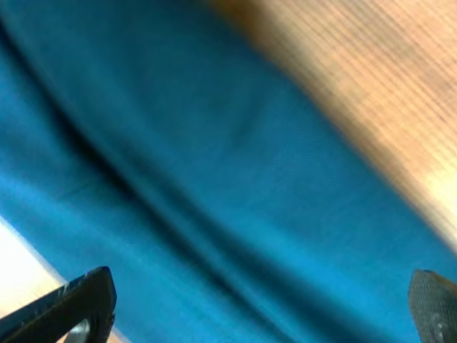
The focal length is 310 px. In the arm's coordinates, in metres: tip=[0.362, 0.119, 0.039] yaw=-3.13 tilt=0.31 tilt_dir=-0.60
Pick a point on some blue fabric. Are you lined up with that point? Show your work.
Blue fabric: pixel (160, 162)
Where the gripper would land: (294, 226)
Gap right in the picture: about -0.060 m
Gap up in the picture: about 0.026 m
Picture right, in the arm's axes = (cos(yaw), sin(yaw)) = (cos(-3.13), sin(-3.13)) = (-1.000, -0.012)
Picture up, in the arm's axes = (-sin(yaw), cos(yaw)) = (0.012, -1.000)
Move = gap right * picture right + gap up * picture up = -0.060 * (-1.000, -0.012) + 0.026 * (0.012, -1.000) = (0.060, -0.025) m
Goal = tip + move = (0.362, 0.119) + (0.060, -0.025) = (0.422, 0.094) m
Distance to move = sqrt(0.060^2 + (-0.025)^2) = 0.065 m
Lined up (within 0.02 m)? 0.065 >= 0.02, so no
